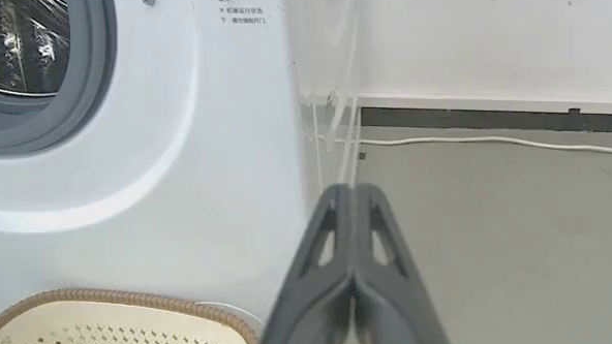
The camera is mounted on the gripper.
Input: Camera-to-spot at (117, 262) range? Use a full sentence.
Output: The distance between the lens and the spot at (117, 262) is 518 mm.
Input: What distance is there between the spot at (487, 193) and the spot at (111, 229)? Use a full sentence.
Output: As the crow flies, the spot at (487, 193) to the spot at (111, 229) is 593 mm.
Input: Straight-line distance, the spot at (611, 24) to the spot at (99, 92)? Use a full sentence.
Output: distance from the spot at (611, 24) to the spot at (99, 92) is roughly 780 mm
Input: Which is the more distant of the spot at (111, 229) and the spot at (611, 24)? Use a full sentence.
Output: In this photo, of the spot at (111, 229) and the spot at (611, 24), the more distant one is the spot at (611, 24).
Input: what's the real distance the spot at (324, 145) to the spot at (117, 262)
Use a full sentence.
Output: Taking depth into account, the spot at (324, 145) and the spot at (117, 262) are 238 mm apart.
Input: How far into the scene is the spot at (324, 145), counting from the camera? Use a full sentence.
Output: The spot at (324, 145) lies at roughly 484 mm from the camera.
